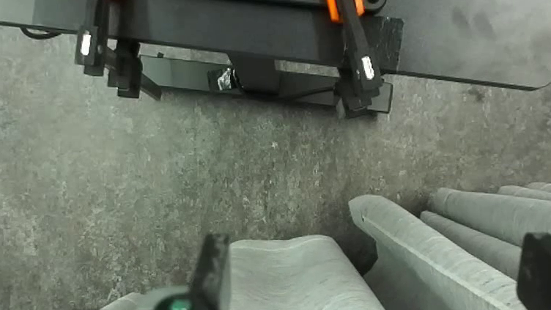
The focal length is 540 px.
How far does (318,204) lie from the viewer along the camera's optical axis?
1399 millimetres

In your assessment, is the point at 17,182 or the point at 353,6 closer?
the point at 353,6

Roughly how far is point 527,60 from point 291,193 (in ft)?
3.103

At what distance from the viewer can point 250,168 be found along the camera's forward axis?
4.618ft

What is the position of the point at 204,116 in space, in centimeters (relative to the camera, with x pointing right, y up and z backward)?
(-18.8, 10.0, -141.9)

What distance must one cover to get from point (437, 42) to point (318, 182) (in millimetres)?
923

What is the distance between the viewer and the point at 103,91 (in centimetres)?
143.7

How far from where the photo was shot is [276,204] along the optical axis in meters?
1.401

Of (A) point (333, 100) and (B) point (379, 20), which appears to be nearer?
(B) point (379, 20)

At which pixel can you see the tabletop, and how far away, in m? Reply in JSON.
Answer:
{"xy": [479, 12], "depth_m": 0.496}

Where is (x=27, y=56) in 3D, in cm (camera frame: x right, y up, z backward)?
(-66.7, 26.5, -145.4)

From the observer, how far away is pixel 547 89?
1.413 m

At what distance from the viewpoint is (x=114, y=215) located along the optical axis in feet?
4.624

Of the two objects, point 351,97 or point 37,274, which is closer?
point 351,97

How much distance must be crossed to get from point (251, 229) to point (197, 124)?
12.22 inches

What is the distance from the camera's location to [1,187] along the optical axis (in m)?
1.426

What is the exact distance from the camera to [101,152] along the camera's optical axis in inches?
56.07

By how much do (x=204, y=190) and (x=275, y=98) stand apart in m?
0.304
